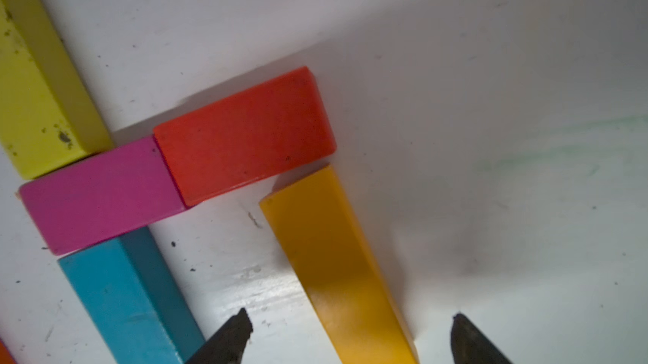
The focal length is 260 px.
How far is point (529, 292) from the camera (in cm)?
11.2
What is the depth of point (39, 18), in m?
0.09
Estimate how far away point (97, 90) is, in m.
0.10
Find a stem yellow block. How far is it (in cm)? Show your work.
Location: (309, 212)
Endpoints: (311, 301), (378, 267)
Size in pixels = sqrt((378 - 311)^2 + (301 - 267)^2) = 75 px
Physical size ≈ 2.9 cm
Distance from the camera = focal length * physical size / size in pixels = 260 * 2.9 / 75 = 10.1 cm
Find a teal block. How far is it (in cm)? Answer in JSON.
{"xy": [119, 275], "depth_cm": 10.1}
